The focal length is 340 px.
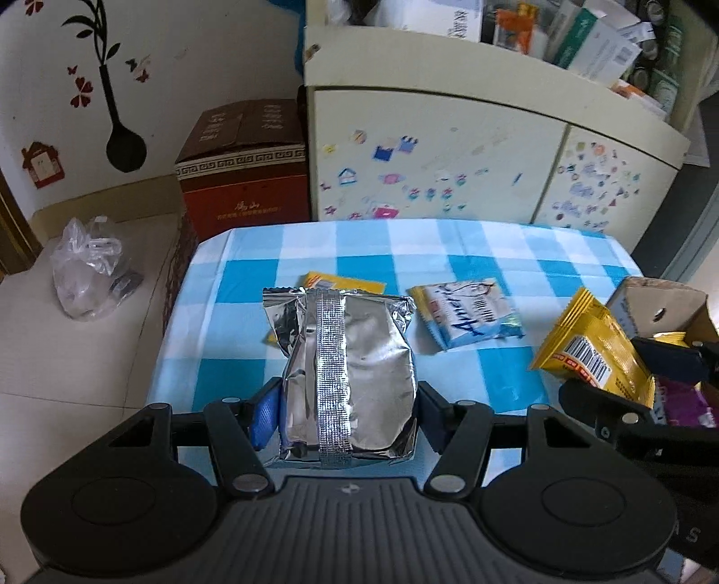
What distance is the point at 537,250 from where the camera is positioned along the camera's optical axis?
13.26 inches

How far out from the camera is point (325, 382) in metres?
0.130

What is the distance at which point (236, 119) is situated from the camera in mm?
507

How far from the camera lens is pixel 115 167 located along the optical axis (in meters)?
0.685

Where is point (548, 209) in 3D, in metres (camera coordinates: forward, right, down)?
(0.351, 0.247, -0.123)

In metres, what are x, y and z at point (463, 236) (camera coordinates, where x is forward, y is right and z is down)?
(0.340, 0.122, -0.078)

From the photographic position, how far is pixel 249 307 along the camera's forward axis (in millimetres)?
279

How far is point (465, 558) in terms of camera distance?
0.040 metres

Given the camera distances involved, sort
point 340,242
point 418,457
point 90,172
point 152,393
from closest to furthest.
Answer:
point 418,457 < point 152,393 < point 340,242 < point 90,172

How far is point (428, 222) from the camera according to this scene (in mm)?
350

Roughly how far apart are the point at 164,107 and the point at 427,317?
2.530 feet

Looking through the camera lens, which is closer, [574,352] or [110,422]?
[574,352]

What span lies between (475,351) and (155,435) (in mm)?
235

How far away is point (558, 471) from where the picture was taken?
0.057 metres

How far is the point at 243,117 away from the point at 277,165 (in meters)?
0.156

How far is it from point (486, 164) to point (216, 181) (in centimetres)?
39.0

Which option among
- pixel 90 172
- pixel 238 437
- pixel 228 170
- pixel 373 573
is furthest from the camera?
pixel 90 172

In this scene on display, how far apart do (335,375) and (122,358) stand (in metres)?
0.607

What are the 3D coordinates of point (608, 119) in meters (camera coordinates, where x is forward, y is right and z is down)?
(0.245, 0.292, -0.213)

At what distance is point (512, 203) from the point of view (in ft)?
1.131

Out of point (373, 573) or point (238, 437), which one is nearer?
point (373, 573)

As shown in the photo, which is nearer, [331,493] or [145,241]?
[331,493]

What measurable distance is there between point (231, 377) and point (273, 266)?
11.7 cm
